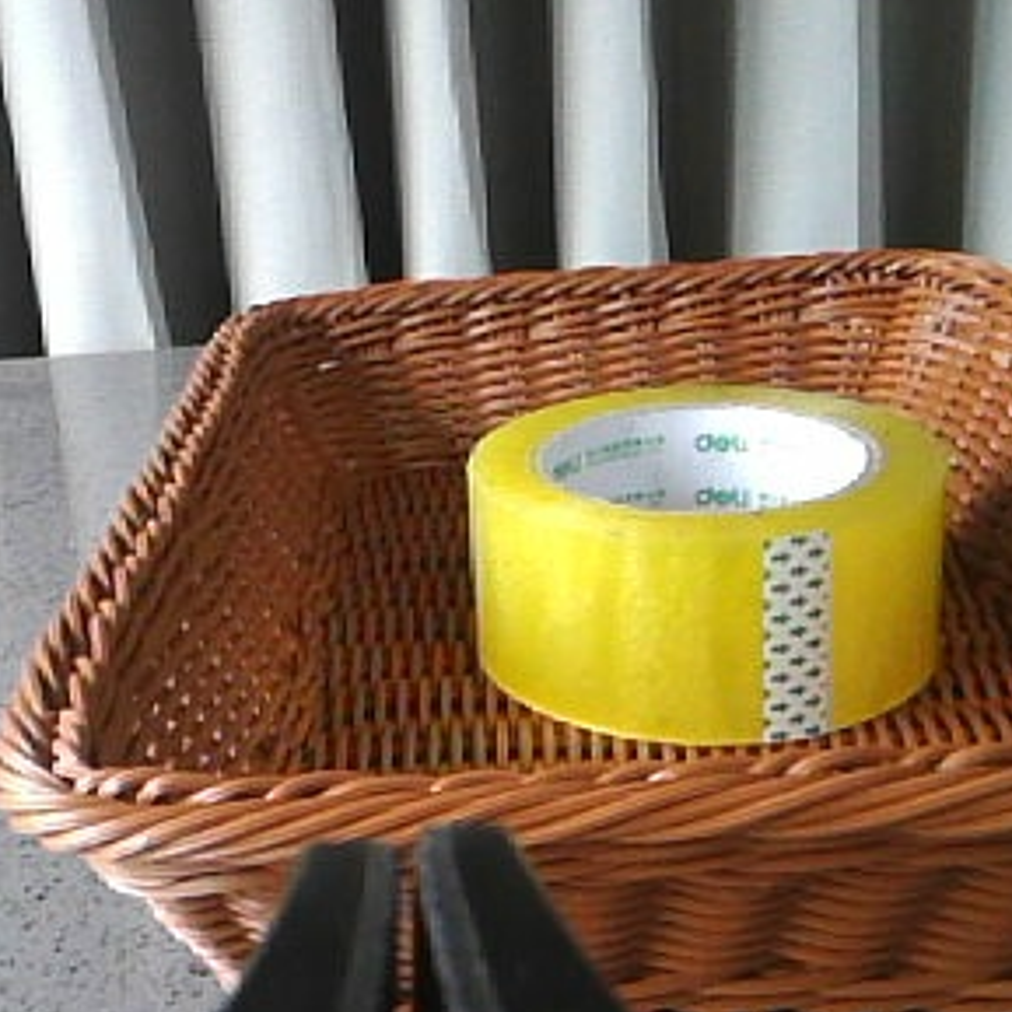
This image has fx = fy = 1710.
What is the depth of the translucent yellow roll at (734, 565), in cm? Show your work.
True size ≈ 10.3 cm
Edges: (474, 565), (940, 565)
Apparent size = 940 - 474 = 466 px
Depth = focal length · true size / apparent size = 1710 · 10.3 / 466 = 37.8 cm
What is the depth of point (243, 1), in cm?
73.5
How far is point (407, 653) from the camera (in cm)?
43.4
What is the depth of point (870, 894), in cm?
27.0
